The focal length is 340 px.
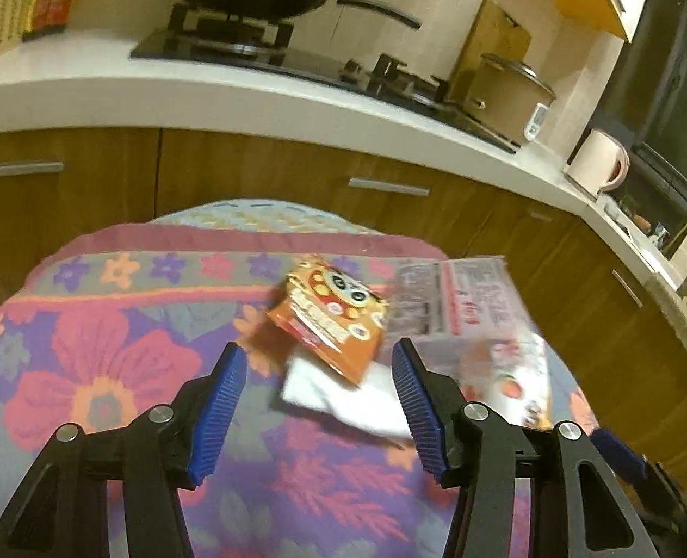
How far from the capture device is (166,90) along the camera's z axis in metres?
0.235

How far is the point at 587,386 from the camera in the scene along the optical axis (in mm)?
796

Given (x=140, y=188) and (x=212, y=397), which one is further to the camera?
(x=140, y=188)

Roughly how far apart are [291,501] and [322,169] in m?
0.347

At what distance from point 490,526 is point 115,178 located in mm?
381

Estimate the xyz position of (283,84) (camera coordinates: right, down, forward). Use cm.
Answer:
(-6.2, -21.2, 31.6)

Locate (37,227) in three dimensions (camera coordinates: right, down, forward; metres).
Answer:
(-0.346, -0.055, 0.258)

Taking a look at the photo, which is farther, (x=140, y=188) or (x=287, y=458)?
(x=140, y=188)

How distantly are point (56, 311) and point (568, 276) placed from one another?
3.717 feet

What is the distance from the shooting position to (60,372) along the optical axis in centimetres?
13.3

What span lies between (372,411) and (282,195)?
0.940 feet

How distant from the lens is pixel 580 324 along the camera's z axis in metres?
0.832

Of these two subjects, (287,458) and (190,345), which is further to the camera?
(190,345)

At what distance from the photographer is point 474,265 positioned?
0.841 ft

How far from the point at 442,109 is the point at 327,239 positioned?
0.499 metres

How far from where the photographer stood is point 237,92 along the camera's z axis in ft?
0.882

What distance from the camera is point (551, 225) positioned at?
791mm

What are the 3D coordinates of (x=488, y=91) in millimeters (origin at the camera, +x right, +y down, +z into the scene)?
(438, -544, 807)

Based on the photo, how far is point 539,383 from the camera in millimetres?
193

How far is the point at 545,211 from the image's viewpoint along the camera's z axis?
0.715 meters

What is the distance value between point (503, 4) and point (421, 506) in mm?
1383

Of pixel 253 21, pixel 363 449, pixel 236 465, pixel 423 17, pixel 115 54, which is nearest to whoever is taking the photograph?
pixel 236 465

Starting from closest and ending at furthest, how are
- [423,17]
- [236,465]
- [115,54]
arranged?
1. [236,465]
2. [115,54]
3. [423,17]
